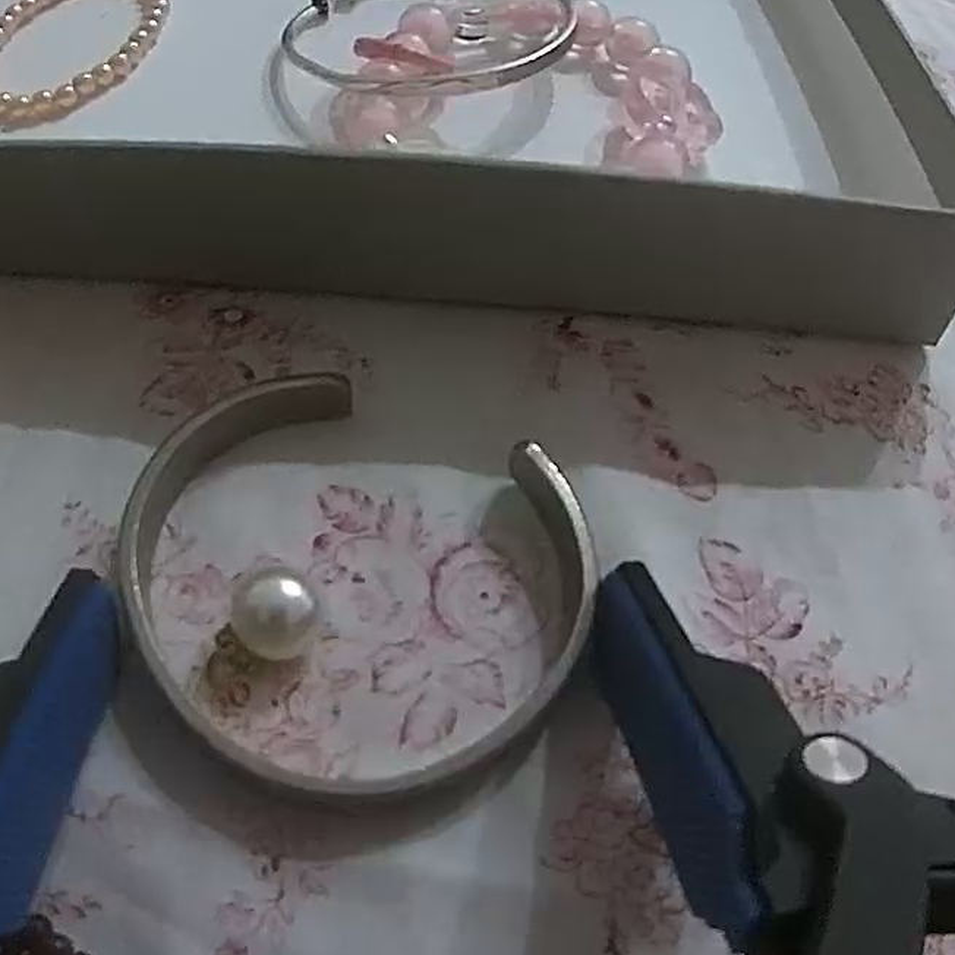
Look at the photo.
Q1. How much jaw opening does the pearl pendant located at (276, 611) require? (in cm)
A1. roughly 1.2cm

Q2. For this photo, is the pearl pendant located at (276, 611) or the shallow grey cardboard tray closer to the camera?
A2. the pearl pendant

